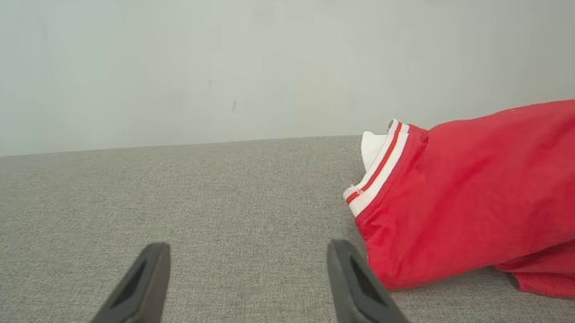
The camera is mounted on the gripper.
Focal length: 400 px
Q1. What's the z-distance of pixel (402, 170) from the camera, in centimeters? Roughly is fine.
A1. 25 centimeters

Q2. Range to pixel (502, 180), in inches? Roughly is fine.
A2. 9 inches

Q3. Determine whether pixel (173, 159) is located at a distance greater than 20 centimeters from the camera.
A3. Yes

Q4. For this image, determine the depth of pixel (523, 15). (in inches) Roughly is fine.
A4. 19 inches

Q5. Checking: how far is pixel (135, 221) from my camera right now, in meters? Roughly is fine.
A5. 0.28 meters

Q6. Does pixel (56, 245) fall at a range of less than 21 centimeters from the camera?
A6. No

